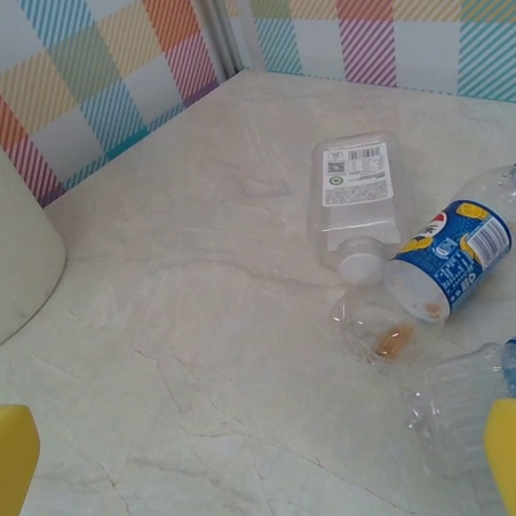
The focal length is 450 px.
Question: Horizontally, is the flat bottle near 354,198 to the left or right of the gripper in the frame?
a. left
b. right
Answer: b

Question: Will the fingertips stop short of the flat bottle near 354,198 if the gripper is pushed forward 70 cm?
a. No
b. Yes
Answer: a

